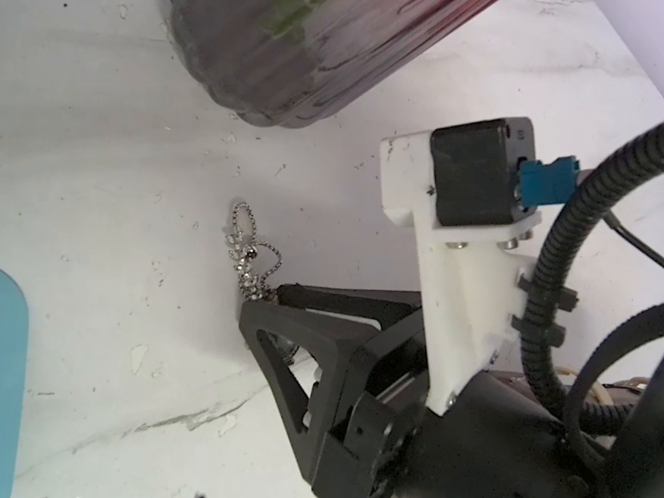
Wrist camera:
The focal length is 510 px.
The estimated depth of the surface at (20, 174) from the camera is 19.8 cm.
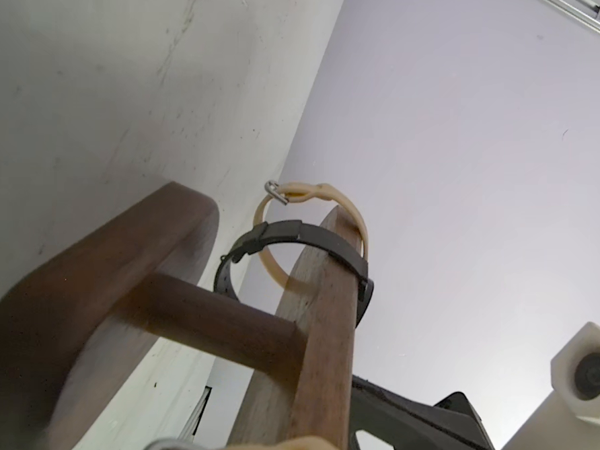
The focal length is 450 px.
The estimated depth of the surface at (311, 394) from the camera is 12.1 cm.
